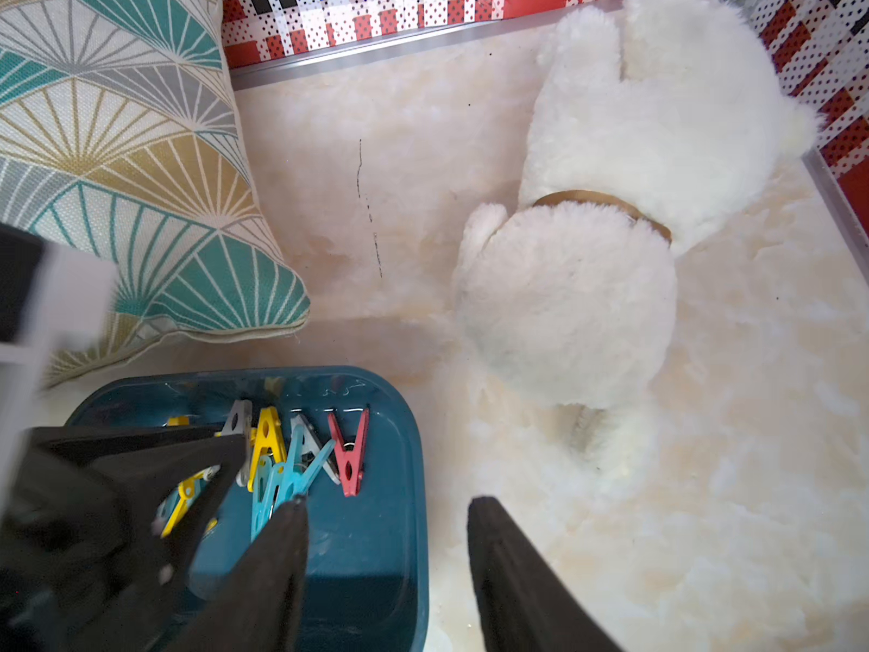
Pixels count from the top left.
Input: If a perception system reported the teal clothespin at pixel x=287, y=483's side relative to the gripper in the camera view with left and right swapped by a bug, which side would it report, right or left?
Output: Right
Input: Suppose two grippers wait at opposite side edges of the image. Which one, left or right, has the shorter reach to the white plush toy at pixel x=667, y=123?
Output: Right
Input: Suppose the picture is mirrored left-to-right. Is the teal clothespin at pixel x=287, y=483 then to the right or left of the white plush toy at pixel x=667, y=123?
Output: Right
